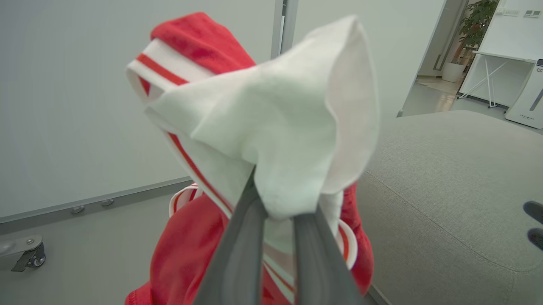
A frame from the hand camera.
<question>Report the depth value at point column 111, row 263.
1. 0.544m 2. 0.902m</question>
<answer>1</answer>
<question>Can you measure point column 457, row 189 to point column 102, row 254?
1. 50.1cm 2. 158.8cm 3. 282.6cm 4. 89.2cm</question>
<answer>4</answer>
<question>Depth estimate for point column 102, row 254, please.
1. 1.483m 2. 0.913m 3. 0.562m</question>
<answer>3</answer>
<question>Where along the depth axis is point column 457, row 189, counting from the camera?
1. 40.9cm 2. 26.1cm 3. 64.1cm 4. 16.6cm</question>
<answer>1</answer>
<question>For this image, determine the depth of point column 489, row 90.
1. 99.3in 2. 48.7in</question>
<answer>1</answer>
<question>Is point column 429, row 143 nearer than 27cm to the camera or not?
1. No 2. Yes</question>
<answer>1</answer>
